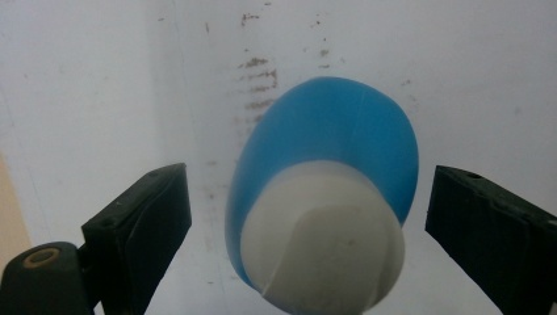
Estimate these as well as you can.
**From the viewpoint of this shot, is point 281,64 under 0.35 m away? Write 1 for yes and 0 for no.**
1

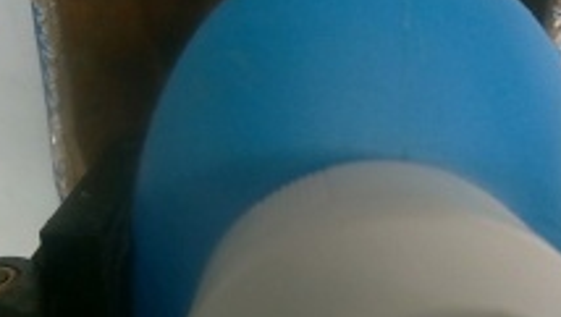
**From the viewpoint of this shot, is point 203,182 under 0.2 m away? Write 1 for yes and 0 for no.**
1

